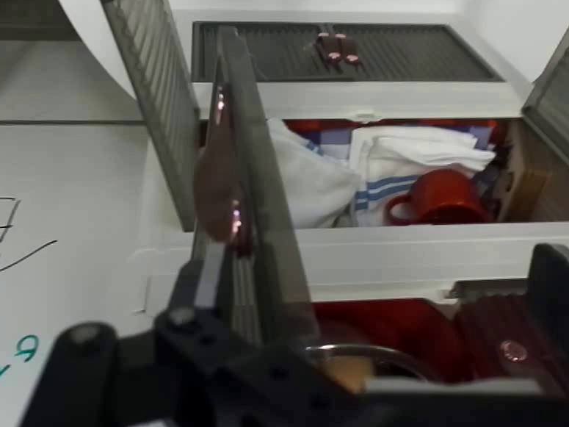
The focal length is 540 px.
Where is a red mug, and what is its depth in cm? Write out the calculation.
Location: (443, 201)
Edges: (394, 198), (478, 195)
Size in pixels = sqrt((478 - 394)**2 + (198 - 195)**2) = 84 px
Real size ~ 9.4 cm
Depth = focal length * real size / size in pixels = 540 * 9.4 / 84 = 60.4 cm
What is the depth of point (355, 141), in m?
0.610
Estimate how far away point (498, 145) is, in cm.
63.7
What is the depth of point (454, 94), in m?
0.634
